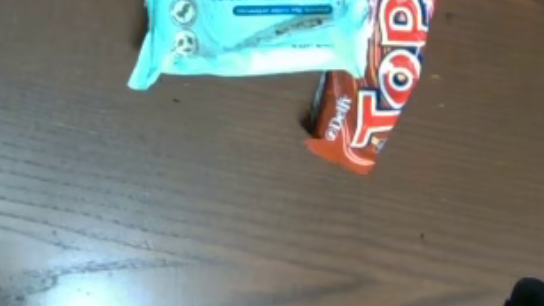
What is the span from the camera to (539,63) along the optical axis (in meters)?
0.359

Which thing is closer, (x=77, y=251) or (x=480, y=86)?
(x=77, y=251)

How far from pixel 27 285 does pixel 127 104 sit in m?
0.111

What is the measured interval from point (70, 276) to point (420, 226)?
0.678 ft

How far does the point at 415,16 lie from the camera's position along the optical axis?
300 mm

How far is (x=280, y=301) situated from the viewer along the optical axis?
34.9 centimetres

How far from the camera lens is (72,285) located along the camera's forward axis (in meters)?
0.310

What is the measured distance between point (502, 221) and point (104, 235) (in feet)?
0.804

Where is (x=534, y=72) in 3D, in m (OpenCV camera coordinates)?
(0.158, -0.050, 0.360)

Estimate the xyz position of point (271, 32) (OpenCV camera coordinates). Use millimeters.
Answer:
(-1, -58, 276)

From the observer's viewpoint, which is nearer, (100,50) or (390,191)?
(100,50)

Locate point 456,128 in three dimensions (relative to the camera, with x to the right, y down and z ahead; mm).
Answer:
(109, -15, 354)

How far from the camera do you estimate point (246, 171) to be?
1.058ft

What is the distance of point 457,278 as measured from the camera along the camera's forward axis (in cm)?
38.1

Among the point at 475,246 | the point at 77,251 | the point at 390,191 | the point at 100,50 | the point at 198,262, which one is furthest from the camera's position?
the point at 475,246

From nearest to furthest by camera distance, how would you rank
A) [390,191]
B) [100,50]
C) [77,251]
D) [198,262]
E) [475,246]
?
[100,50] → [77,251] → [198,262] → [390,191] → [475,246]

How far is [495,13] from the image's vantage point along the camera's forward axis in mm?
343

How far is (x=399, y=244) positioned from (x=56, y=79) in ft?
0.727

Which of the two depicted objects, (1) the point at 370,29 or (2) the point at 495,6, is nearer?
(1) the point at 370,29

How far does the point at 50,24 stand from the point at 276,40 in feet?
0.366

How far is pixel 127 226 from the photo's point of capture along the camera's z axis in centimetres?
31.1

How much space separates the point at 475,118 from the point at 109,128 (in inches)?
8.46

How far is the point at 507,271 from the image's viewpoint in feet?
1.283
